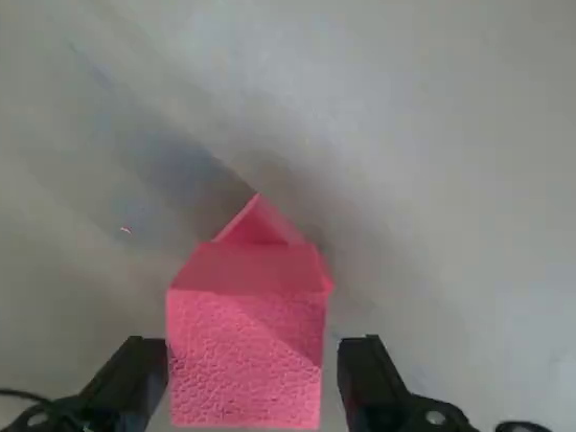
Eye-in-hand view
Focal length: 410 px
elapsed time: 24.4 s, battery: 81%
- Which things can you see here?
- I can see a pinkish-red block, a pointed piece of the same colour behind it, two black gripper fingers, a thin dark cable and a grey surface.
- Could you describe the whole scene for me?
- A pinkish-red block with a textured face sits between two dark gripper fingers, and another pointed piece of the same colour shows just behind it. The surface around them is plain and greyish, with soft shadows and a tiny orange mark to the left.
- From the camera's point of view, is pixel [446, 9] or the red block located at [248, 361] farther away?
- pixel [446, 9]
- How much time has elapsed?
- The elapsed time is 24.4 s.
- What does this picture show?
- It shows a pinkish-red textured block between two black gripper fingers, with a similarly coloured pointed piece behind it, over a plain grey surface.
